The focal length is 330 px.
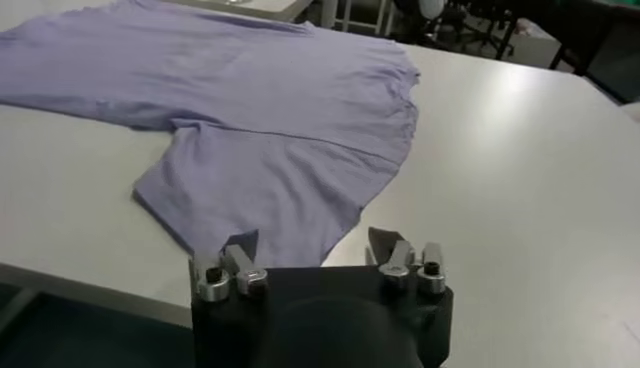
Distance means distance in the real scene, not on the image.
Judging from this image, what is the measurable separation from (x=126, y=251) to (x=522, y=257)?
0.287 meters

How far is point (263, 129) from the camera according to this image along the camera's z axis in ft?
1.116

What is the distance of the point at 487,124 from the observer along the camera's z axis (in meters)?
0.420

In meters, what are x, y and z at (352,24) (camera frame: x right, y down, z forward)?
(0.325, -1.832, 3.710)

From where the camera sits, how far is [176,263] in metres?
0.212

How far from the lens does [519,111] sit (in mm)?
460

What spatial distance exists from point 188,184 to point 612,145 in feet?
1.637

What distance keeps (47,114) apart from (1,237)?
170 millimetres

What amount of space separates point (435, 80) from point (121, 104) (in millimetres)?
427

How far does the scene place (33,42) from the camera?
433 millimetres

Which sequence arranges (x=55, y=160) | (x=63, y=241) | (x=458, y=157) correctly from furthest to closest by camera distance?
1. (x=458, y=157)
2. (x=55, y=160)
3. (x=63, y=241)

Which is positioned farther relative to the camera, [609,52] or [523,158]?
[609,52]

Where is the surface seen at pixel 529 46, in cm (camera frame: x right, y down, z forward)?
(227.5, -155.8, 362.8)

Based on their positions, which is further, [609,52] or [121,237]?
[609,52]

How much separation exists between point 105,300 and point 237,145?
16.5 centimetres

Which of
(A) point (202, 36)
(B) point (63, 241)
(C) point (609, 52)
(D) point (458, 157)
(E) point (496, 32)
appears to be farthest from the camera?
(E) point (496, 32)

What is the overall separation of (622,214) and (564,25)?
2280 mm

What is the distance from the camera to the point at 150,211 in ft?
0.803

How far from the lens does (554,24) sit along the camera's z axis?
2.087 metres

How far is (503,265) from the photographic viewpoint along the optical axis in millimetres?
249

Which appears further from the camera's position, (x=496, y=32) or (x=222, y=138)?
(x=496, y=32)

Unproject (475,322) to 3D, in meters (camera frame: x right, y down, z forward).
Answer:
(0.098, 0.087, 0.212)

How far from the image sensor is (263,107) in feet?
1.233
